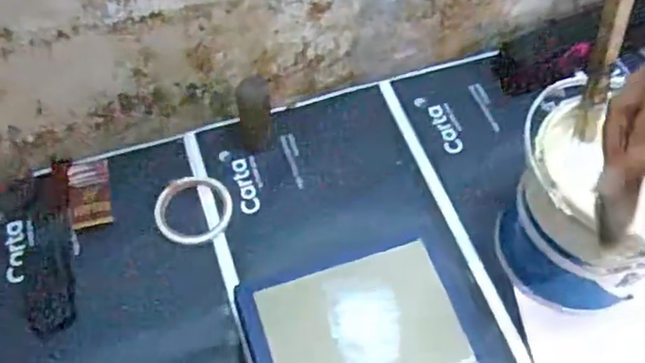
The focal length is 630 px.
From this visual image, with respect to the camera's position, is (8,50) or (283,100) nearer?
(8,50)

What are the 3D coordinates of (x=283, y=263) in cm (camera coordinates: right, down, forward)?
(-4.8, 10.2, 78.7)

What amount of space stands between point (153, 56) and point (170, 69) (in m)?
0.032

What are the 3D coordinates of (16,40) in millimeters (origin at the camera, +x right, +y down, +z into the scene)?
(-344, -159, 709)

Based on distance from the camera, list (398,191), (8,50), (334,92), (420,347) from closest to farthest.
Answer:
(420,347) → (8,50) → (398,191) → (334,92)

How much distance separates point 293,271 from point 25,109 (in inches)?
15.59

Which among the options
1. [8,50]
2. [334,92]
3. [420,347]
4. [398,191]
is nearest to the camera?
[420,347]

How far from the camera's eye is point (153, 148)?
0.876 m

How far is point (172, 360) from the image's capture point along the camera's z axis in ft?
2.385

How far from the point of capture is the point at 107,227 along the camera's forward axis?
2.686 ft

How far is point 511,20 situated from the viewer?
970mm

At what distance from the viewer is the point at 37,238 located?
0.810 metres

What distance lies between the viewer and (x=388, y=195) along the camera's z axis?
84.9 cm

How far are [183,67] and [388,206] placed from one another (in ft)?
1.069

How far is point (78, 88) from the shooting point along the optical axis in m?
0.806

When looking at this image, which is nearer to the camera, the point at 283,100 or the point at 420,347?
the point at 420,347

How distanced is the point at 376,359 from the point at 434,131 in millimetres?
386

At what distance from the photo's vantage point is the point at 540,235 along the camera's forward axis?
696mm

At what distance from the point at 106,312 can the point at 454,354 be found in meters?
0.411

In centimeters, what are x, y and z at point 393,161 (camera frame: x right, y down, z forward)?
(9.9, -2.8, 87.4)

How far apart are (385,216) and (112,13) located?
0.416 m

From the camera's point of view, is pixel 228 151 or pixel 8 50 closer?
pixel 8 50

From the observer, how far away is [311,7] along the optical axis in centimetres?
80.6
